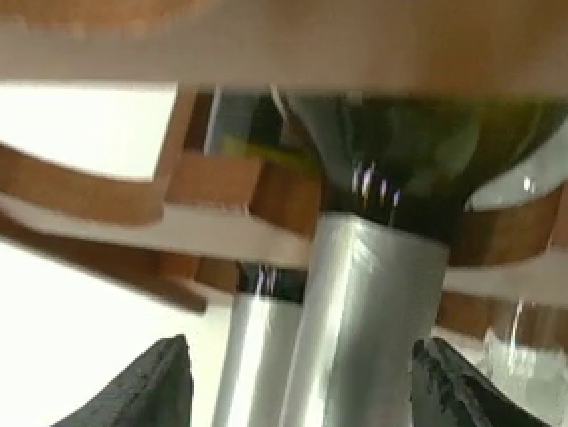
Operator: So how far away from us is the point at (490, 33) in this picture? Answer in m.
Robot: 0.088m
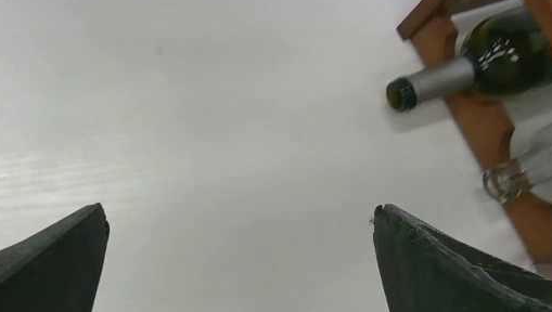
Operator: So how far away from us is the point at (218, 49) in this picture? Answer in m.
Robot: 0.389m
